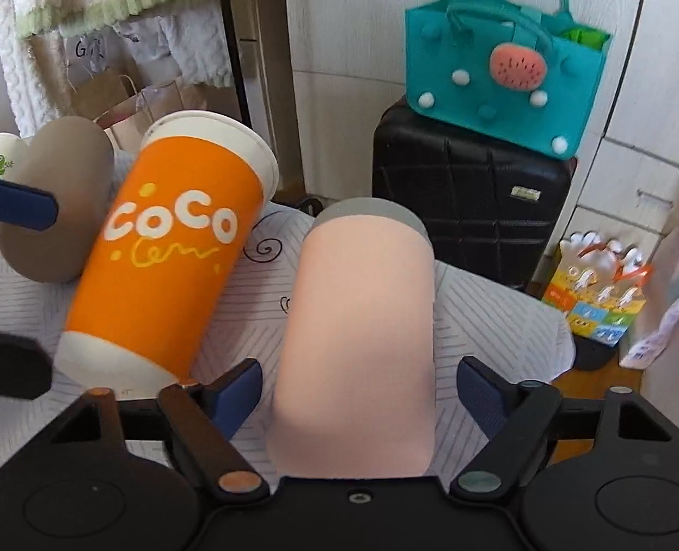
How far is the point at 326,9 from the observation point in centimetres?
70.6

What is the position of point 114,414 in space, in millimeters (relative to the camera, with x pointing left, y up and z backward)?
(49, -30, -75)

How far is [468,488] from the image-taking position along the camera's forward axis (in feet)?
0.173

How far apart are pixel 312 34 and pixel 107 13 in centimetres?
43.5

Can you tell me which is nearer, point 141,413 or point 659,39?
point 141,413

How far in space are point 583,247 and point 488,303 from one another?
822 mm

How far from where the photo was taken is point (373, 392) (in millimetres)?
114

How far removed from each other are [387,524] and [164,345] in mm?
123

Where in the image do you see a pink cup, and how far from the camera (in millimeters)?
(359, 330), 124 millimeters

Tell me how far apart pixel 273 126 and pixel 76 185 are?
1.031m

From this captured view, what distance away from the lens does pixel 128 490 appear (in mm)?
50

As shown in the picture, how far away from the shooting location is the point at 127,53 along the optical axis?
1199 millimetres

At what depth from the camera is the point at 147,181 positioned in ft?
0.551

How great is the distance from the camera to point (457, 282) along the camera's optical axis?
0.214 metres

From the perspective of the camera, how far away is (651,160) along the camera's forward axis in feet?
2.070

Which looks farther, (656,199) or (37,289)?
(656,199)

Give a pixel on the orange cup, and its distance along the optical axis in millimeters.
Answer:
[163,243], 155 millimeters

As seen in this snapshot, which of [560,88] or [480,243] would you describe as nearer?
[560,88]

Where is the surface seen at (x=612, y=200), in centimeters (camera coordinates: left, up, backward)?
(-60.8, 16.7, -74.6)
